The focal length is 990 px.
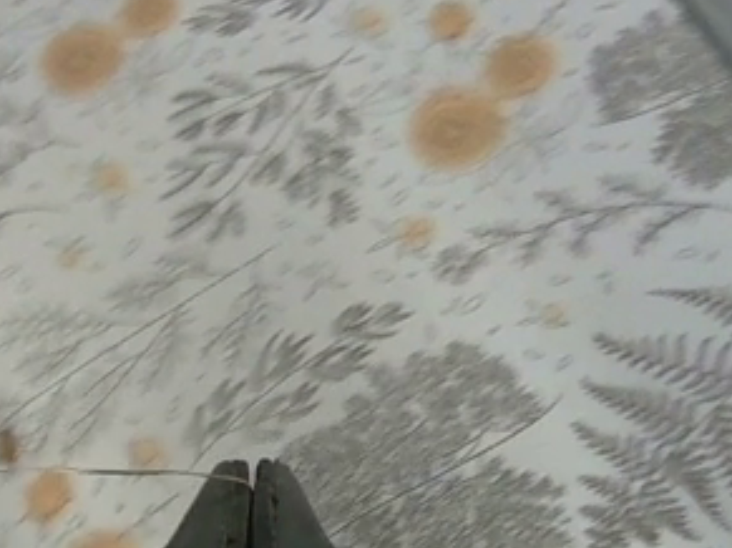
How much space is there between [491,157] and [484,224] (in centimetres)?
3.2

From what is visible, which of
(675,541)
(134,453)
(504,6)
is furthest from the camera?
(504,6)

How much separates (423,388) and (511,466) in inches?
1.82

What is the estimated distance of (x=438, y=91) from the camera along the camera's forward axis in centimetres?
45.0

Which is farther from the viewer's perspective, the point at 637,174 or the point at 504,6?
the point at 504,6

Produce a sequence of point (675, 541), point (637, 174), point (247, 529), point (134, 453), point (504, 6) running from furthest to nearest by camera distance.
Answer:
point (504, 6) > point (637, 174) > point (134, 453) > point (675, 541) > point (247, 529)

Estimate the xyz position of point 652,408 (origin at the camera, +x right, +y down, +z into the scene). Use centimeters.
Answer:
(11.0, 5.3, 39.1)

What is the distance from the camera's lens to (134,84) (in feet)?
1.524

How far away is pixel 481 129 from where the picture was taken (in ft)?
1.450

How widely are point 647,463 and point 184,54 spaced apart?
0.901 feet

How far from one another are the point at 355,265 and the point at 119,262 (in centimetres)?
10.5

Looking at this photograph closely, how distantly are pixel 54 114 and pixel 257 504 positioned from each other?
380 mm

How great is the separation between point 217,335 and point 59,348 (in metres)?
0.071

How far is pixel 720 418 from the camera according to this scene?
388 mm

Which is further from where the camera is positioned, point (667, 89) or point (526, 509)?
point (667, 89)

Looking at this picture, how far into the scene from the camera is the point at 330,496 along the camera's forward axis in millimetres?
386

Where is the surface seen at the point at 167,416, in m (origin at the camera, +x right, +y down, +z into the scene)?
(-0.083, 0.059, 0.403)

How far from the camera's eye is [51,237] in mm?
438

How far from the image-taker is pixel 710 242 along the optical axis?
0.415m

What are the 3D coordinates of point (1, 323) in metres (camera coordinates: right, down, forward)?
(-0.162, 0.021, 0.424)

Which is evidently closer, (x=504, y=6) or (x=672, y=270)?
(x=672, y=270)

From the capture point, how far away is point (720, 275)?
1.344 feet

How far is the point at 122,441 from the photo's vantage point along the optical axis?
40.0cm
